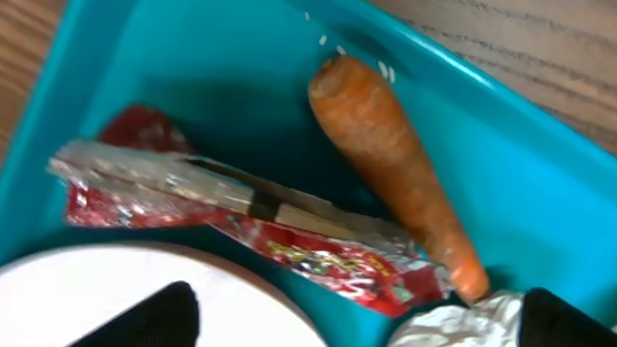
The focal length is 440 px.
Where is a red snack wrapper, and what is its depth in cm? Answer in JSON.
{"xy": [239, 211], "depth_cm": 13.8}
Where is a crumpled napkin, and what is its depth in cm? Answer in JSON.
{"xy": [453, 344], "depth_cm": 17.5}
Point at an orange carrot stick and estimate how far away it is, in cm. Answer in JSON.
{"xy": [393, 171], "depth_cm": 15.5}
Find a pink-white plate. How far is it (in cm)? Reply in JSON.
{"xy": [46, 304], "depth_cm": 18.8}
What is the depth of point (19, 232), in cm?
18.1
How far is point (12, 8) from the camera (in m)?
0.165
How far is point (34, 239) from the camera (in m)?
0.185
